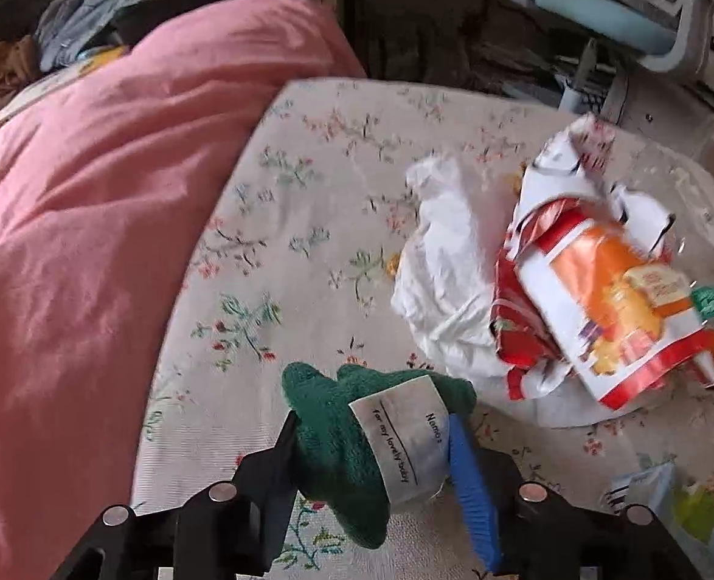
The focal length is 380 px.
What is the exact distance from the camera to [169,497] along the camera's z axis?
12.0 centimetres

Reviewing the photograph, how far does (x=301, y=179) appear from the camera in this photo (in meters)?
0.229

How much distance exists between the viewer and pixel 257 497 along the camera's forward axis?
2.79 inches

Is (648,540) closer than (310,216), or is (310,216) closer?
(648,540)

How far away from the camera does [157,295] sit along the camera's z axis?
174 millimetres

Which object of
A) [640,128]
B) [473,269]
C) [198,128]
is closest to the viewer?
[473,269]

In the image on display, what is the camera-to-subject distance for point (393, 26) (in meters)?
1.124

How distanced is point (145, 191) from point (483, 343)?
20.8 cm

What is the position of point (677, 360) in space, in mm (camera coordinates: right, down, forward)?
(102, 19, 85)

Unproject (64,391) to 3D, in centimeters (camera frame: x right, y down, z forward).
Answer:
(-13.4, 4.2, 12.8)

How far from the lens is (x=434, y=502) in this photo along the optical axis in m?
0.124

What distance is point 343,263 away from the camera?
19.1 cm

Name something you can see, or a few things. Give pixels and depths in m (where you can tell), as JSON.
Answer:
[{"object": "white plastic bag", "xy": [443, 272], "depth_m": 0.157}, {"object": "white paper band", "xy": [408, 445]}, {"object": "floral bed sheet", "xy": [279, 272], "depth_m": 0.187}, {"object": "pink duvet", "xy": [42, 272]}, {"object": "blue office chair", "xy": [649, 10]}]

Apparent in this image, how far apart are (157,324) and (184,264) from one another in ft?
0.128

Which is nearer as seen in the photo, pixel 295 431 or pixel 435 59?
pixel 295 431

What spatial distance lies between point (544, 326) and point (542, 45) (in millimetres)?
1514

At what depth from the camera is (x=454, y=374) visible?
156 mm

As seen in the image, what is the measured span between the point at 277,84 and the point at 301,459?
333 mm
